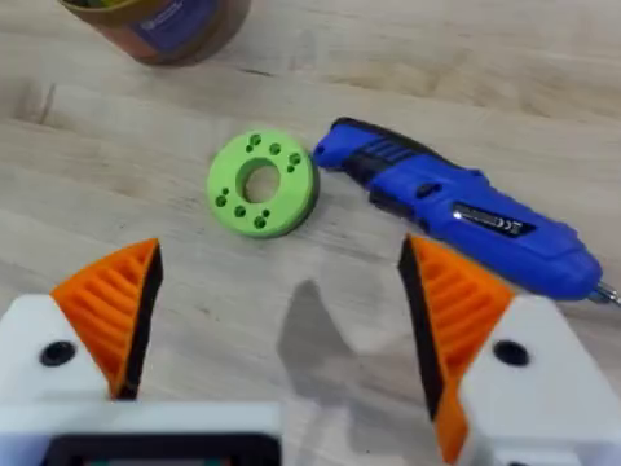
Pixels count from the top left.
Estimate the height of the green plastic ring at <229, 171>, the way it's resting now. I'd say 2.2 centimetres.
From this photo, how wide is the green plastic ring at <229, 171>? It's about 9.0 centimetres across.
